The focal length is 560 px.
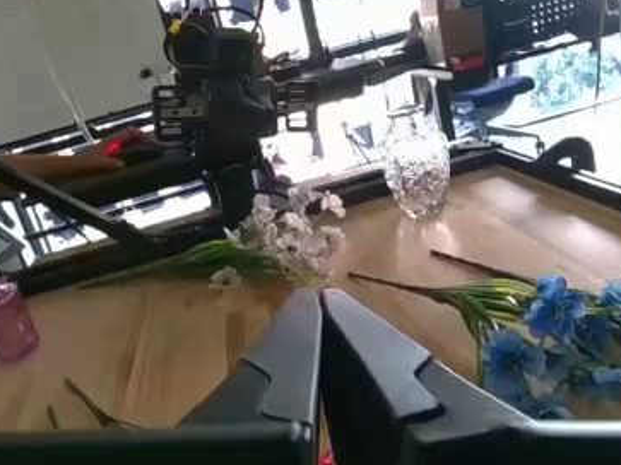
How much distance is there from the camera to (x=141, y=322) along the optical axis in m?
0.585

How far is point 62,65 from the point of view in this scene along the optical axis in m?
3.066

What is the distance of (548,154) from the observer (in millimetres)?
703

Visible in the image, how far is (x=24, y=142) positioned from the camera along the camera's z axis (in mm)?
3104

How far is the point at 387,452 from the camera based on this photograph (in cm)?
6.6

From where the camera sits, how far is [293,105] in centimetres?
62.3

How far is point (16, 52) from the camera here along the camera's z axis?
301.2 centimetres

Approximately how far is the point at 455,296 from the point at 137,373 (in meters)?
0.281

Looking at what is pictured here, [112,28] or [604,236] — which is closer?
[604,236]

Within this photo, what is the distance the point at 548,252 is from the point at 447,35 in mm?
2085

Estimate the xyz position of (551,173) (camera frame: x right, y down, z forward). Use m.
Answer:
(0.293, -0.072, 0.693)

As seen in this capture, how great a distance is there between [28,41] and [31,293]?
111.24 inches

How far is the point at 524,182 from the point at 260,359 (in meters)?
0.702

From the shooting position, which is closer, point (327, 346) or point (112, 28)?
point (327, 346)

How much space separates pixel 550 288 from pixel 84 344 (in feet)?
1.478

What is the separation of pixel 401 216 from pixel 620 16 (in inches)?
81.52

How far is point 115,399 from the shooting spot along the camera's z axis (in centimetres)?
45.4

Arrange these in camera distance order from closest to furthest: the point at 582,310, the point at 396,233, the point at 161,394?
the point at 582,310
the point at 161,394
the point at 396,233

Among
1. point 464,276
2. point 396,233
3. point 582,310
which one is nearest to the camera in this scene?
point 582,310

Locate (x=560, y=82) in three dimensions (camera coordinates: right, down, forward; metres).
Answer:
(1.453, -0.877, 3.308)

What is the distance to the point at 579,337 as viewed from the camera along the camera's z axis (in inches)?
13.48

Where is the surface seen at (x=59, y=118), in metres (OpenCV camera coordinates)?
(-1.480, -0.669, 3.143)
